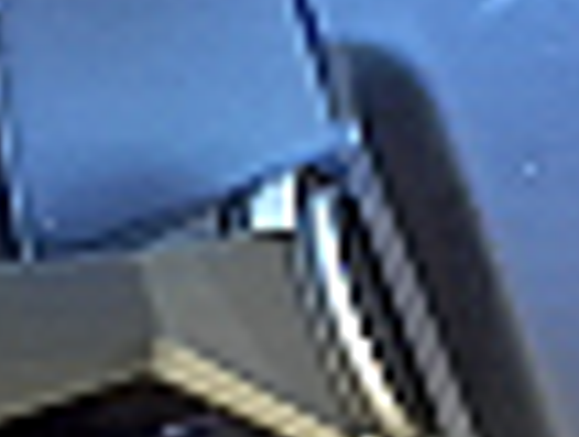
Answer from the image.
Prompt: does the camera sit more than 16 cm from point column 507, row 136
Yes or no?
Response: yes

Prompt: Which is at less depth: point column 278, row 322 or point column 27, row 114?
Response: point column 278, row 322

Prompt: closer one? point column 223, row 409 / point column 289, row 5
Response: point column 223, row 409

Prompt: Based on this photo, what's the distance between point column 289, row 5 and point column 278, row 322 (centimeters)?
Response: 19

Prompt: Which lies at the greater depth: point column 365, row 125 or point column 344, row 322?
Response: point column 365, row 125

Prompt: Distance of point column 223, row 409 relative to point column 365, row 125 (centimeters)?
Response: 16

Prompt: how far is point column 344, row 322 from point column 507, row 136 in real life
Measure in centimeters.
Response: 11

